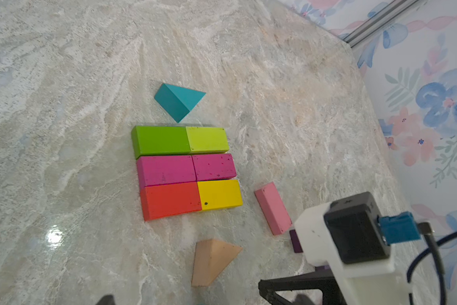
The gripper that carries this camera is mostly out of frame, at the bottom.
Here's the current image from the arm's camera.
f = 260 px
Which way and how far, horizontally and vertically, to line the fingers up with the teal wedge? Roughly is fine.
Left: 3 cm, up: 1 cm
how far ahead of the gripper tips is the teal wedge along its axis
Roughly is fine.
About 23 cm
